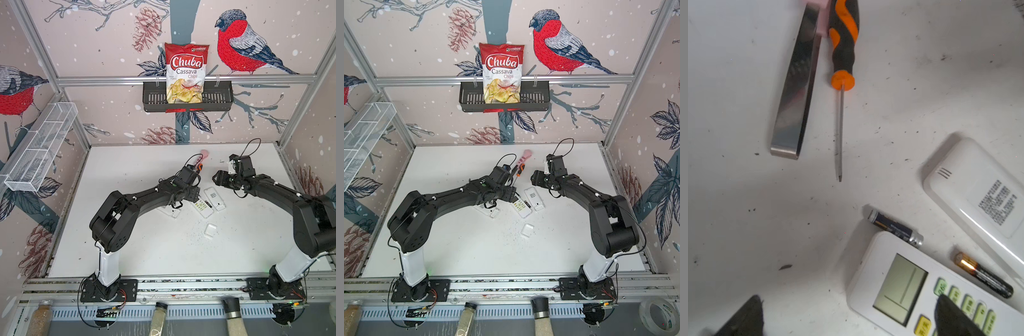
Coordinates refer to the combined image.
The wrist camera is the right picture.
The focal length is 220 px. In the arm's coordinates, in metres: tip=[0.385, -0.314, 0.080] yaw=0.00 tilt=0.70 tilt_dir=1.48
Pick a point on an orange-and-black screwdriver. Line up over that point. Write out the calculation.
Orange-and-black screwdriver: at (841, 44)
Going straight down, the gripper lands at: (838, 278)
Error right in the image ≈ 0.001 m
Error up in the image ≈ 0.167 m
Image right, in the arm's axes = (cos(yaw), sin(yaw)) = (cos(0.00), sin(0.00)) = (1.000, 0.000)
Image up, in the arm's axes = (-sin(yaw), cos(yaw)) = (0.000, 1.000)
Move = error right · image right + error up · image up = 0.001 · (1.000, 0.000) + 0.167 · (0.000, 1.000) = (0.001, 0.167) m
Goal = tip + move = (0.385, -0.314) + (0.001, 0.167) = (0.386, -0.147) m
Length of the move = √(0.001² + 0.167²) = 0.167 m
Lined up already (within 0.02 m)? 0.167 ≥ 0.02, so no
